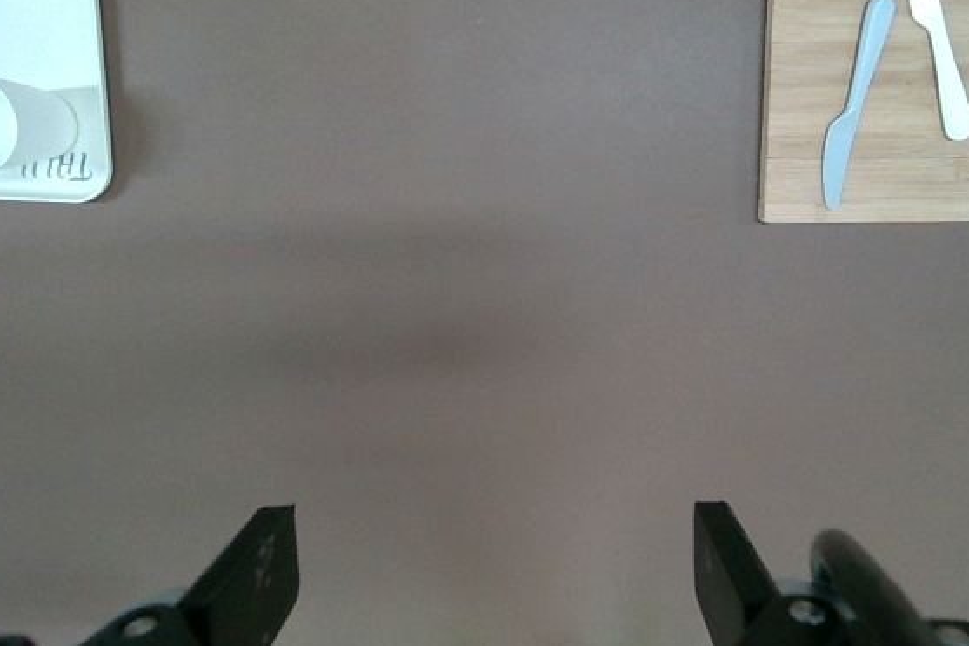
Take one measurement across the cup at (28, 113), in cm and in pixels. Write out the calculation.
Actual size ~ 5.9 cm
Endpoints: (28, 86), (28, 161)
Size in the image = 161 - 86 = 75 px
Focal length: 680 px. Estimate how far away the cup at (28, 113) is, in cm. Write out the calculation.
Distance from the camera = focal length * actual size / size in the image = 680 * 5.9 / 75 = 53.5 cm
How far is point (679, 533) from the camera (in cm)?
64.6
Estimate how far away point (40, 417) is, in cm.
62.9
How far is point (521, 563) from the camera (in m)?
0.654
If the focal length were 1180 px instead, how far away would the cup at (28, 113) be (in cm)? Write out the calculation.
Distance from the camera = focal length * actual size / size in the image = 1180 * 5.9 / 75 = 92.8 cm
